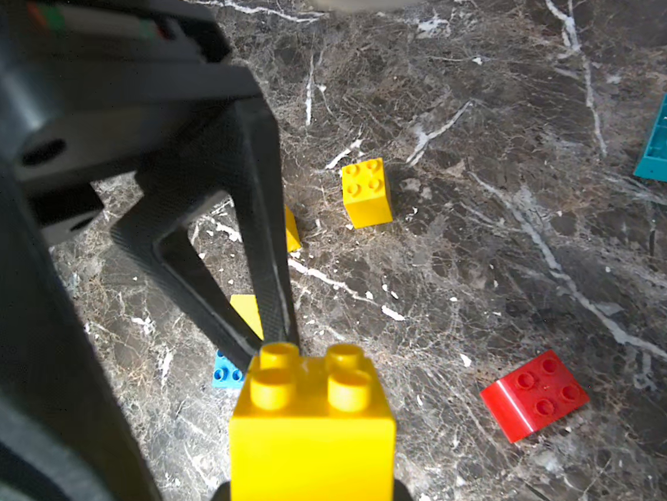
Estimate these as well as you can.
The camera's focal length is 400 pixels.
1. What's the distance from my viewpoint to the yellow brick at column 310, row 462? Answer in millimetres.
76 millimetres.
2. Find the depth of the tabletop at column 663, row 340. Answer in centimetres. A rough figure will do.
24 centimetres.
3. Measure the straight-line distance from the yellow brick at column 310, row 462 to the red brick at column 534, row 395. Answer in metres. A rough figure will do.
0.21 metres.
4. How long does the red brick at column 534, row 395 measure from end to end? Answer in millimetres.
50 millimetres.
